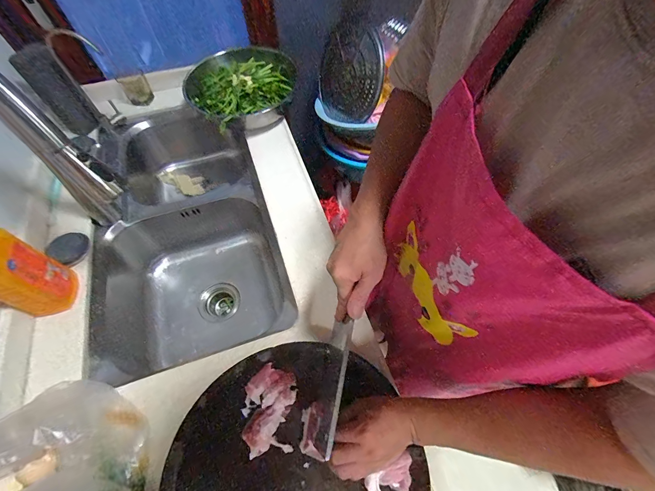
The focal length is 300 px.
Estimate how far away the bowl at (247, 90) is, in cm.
83.6
